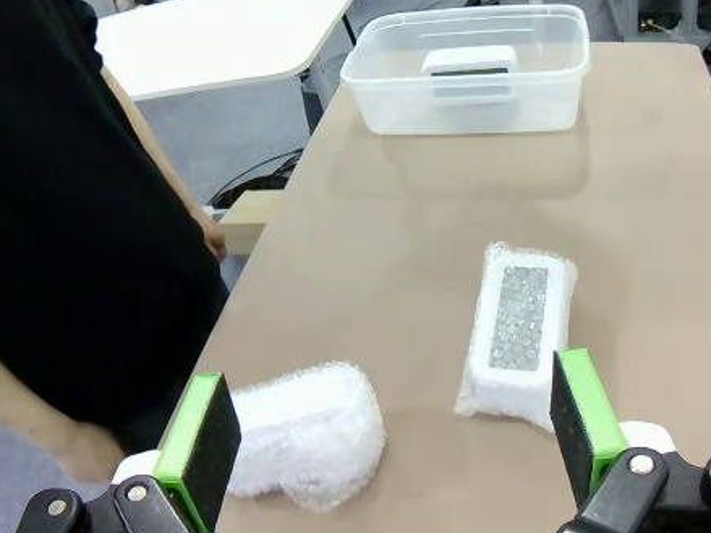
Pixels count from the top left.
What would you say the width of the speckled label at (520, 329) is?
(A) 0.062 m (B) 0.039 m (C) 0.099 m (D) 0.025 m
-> (B) 0.039 m
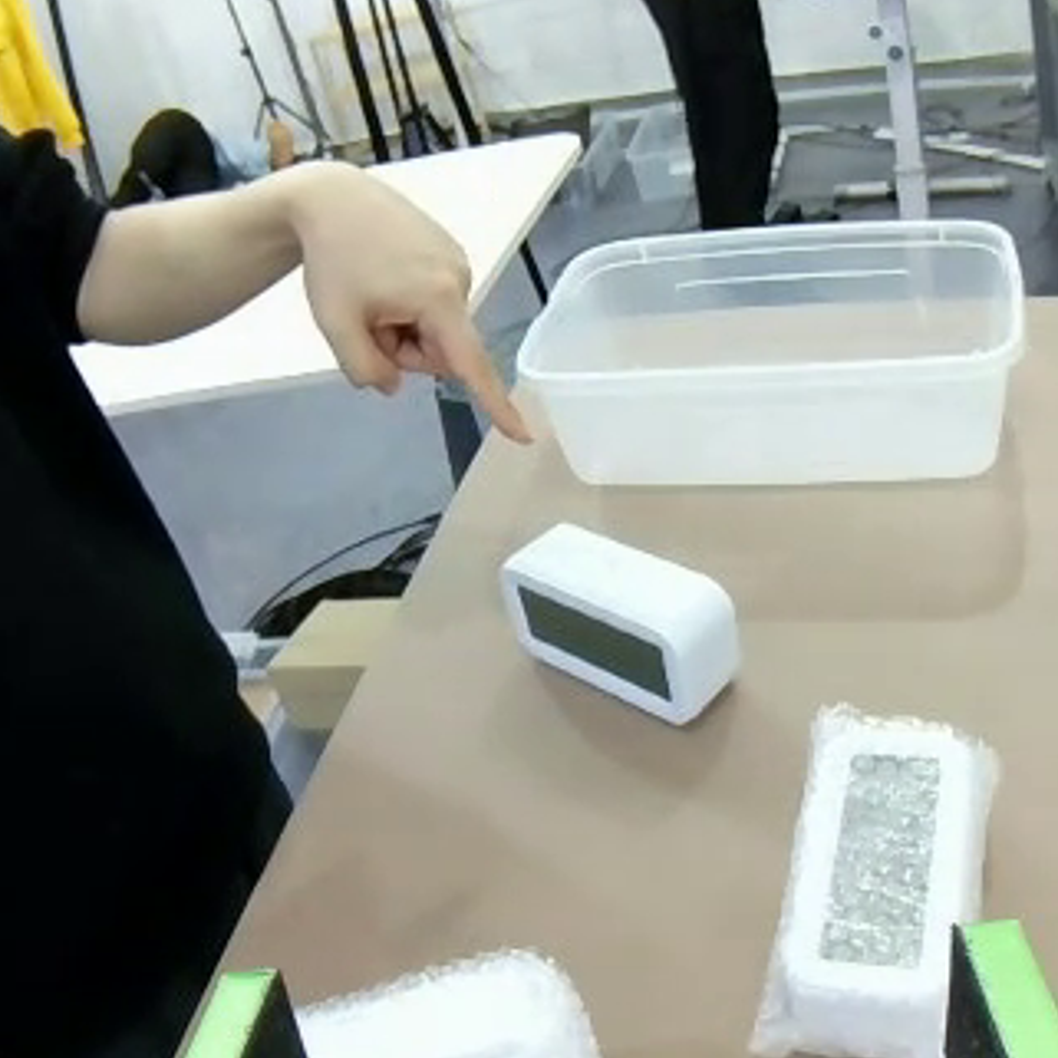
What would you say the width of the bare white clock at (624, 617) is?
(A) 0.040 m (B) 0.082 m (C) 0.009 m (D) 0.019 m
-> (B) 0.082 m
